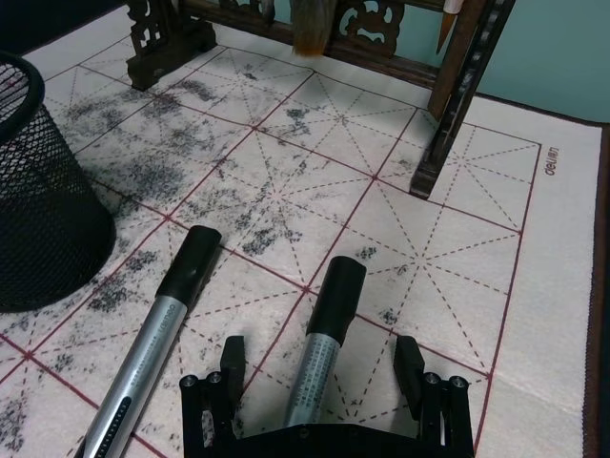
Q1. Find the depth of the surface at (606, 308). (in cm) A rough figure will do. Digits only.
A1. 20

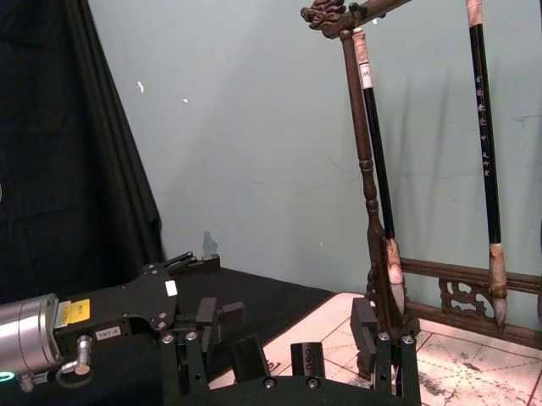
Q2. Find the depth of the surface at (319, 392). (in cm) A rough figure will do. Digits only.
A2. 10

